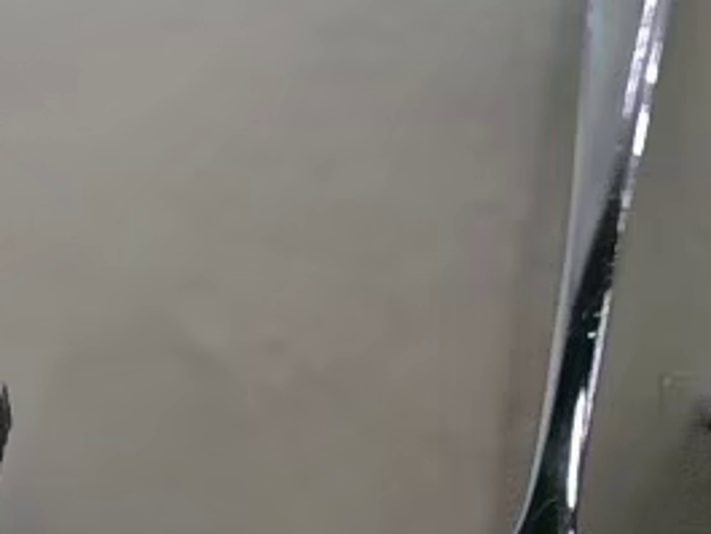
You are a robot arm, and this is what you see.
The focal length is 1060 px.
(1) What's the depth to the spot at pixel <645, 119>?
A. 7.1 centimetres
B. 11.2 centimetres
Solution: B.
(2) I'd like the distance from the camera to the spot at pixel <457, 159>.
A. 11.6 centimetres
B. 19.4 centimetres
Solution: A.
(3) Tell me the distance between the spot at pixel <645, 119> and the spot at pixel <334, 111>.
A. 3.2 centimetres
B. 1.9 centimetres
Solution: A.
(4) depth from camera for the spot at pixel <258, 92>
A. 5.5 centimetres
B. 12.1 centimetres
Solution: B.
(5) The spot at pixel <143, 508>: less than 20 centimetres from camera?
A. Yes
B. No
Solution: A.
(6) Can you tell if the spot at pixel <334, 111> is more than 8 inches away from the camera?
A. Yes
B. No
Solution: B.
